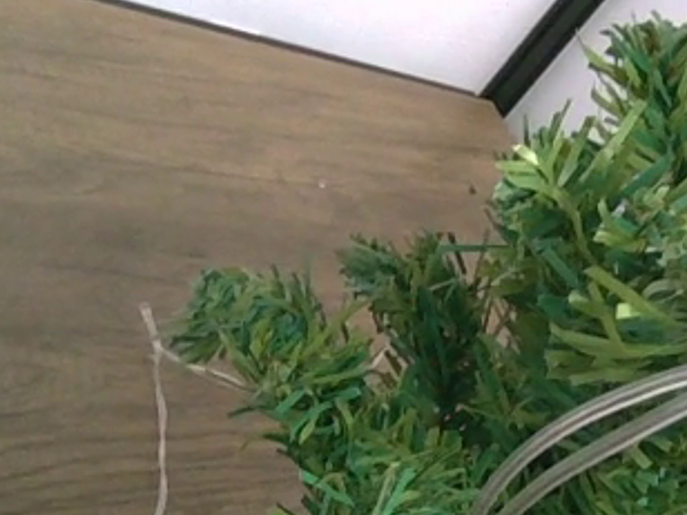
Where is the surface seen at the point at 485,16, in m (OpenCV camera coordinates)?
(0.147, -0.248, 0.903)

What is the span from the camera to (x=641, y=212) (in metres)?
0.129

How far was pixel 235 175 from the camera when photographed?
619mm

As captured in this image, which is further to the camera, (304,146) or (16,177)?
(304,146)

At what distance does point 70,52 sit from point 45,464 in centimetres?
31.8

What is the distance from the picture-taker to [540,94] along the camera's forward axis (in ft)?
3.166

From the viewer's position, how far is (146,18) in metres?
0.691

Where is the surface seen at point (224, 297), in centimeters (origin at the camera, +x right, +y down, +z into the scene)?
(-3.1, 1.1, 23.5)

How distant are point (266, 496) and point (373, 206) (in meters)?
0.292

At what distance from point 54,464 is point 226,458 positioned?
0.281 ft

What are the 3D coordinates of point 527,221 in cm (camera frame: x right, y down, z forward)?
(3.1, -0.6, 14.6)

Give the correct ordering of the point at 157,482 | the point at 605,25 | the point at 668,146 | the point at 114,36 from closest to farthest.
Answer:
the point at 668,146 → the point at 157,482 → the point at 114,36 → the point at 605,25

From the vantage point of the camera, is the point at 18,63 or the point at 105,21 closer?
the point at 18,63

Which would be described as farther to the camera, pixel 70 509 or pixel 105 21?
pixel 105 21

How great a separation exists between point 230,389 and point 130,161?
0.172 meters

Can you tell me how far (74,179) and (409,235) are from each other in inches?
10.02

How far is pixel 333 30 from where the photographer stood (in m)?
0.841

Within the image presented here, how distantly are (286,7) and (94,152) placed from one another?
304 mm

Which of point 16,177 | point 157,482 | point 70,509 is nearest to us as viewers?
point 70,509

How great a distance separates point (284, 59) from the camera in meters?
0.764

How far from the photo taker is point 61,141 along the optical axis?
1.806ft

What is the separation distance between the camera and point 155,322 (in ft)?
1.616

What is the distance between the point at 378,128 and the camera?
77.0 centimetres
